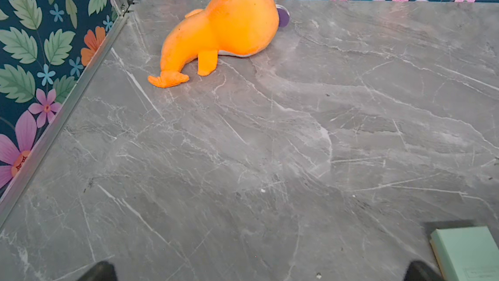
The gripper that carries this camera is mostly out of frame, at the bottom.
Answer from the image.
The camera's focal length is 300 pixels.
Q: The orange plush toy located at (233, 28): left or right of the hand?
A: Left.
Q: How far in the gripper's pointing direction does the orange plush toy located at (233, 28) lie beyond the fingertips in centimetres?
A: Approximately 38.6 cm.
